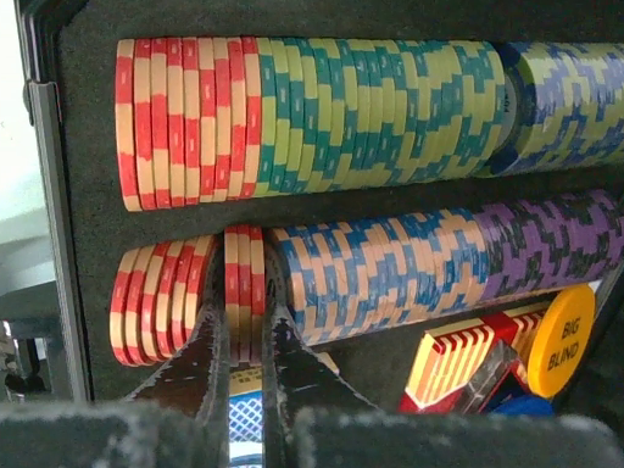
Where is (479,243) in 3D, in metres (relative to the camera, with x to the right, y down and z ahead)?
(0.051, 0.003, 0.170)

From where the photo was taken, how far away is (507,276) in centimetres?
17.6

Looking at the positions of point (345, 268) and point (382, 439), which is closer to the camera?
point (382, 439)

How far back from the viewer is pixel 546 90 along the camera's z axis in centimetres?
14.7

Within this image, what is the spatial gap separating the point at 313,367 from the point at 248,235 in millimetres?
55

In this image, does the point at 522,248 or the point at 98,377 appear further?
the point at 522,248

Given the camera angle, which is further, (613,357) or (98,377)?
(613,357)

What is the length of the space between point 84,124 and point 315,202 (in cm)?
6.5

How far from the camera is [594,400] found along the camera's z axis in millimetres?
267

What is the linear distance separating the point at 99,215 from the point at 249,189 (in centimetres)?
3.7

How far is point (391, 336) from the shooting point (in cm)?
19.5

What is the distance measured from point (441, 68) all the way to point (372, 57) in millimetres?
19

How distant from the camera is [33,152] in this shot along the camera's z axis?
15.6cm

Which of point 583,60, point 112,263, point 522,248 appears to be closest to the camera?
point 112,263

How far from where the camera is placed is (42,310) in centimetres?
13.2

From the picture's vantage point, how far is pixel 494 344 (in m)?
0.21

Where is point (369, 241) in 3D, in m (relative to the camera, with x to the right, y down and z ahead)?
(0.016, 0.002, 0.154)

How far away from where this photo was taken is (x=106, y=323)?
0.14 meters

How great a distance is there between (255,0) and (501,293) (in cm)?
12.2

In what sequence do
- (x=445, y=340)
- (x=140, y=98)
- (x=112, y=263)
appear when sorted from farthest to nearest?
1. (x=445, y=340)
2. (x=112, y=263)
3. (x=140, y=98)

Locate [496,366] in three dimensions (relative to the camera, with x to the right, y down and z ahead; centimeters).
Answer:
(7.1, 5.2, 21.3)

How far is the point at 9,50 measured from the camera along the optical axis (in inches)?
5.49

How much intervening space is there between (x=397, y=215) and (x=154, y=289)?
0.08m
